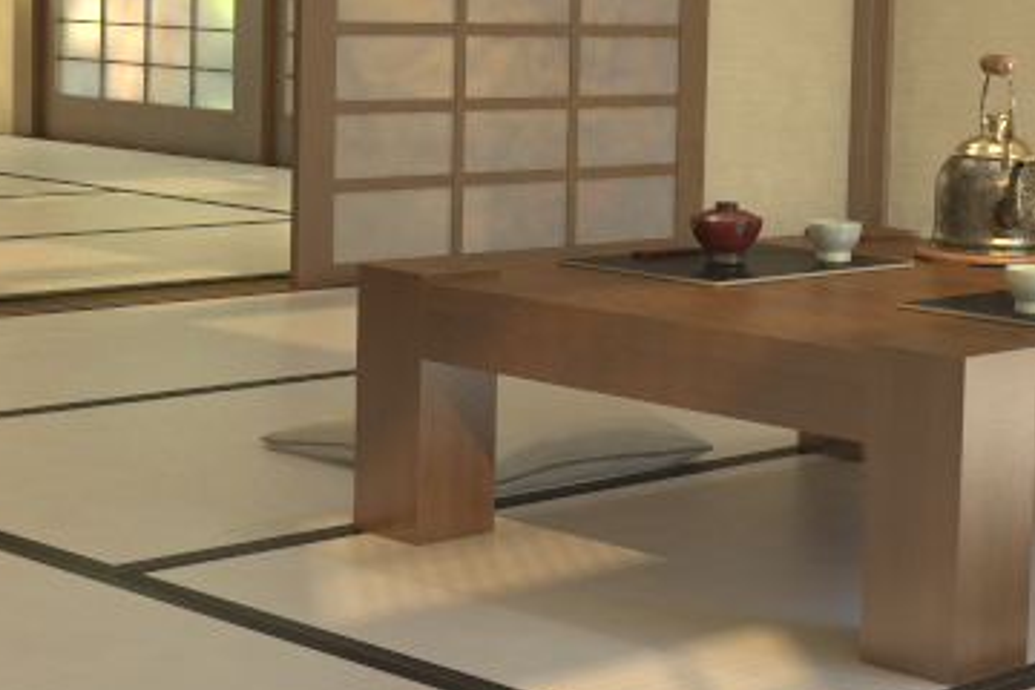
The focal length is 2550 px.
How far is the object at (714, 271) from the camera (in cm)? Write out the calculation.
Endpoints: (604, 271), (904, 257)
True size ≈ 41.4 cm
Apparent size = sqrt((904 - 604)^2 + (271 - 257)^2) = 300 px
Depth = focal length * true size / apparent size = 2550 * 41.4 / 300 = 351.9 cm
